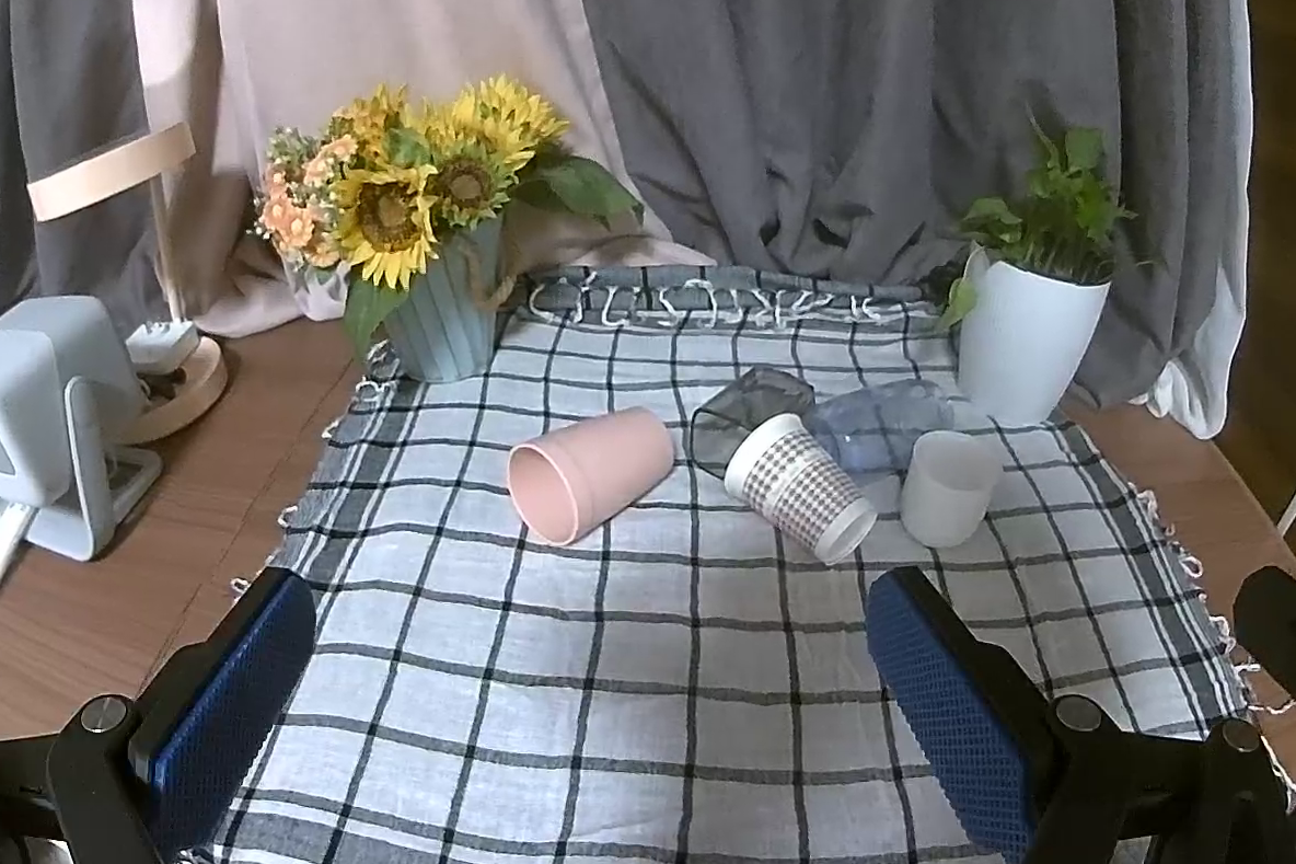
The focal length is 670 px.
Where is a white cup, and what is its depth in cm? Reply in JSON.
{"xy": [951, 487], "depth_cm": 39.1}
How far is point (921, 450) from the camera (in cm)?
42.3
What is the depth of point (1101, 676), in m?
0.307
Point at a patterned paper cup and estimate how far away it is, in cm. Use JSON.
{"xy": [798, 484], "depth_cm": 41.7}
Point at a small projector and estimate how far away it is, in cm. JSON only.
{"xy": [24, 427], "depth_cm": 35.6}
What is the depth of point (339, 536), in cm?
46.1
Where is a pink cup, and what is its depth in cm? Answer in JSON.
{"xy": [590, 473], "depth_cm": 42.6}
